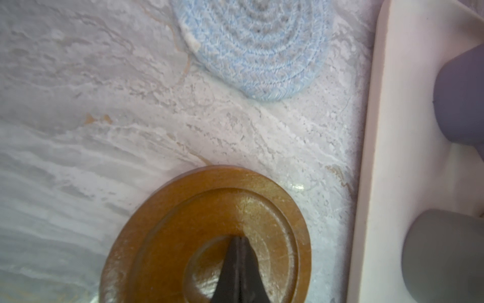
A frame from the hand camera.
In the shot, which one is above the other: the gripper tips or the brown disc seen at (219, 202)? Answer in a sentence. The brown disc seen at (219, 202) appears above the gripper tips in the shot.
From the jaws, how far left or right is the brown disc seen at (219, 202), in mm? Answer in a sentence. The left-right offset of the brown disc seen at (219, 202) with respect to the end effector is 10 mm left.
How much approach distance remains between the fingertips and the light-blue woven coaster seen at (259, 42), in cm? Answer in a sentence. The remaining forward travel before the fingers are even with the light-blue woven coaster seen at (259, 42) is 5 cm.
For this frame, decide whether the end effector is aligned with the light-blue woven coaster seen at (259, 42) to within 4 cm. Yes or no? no
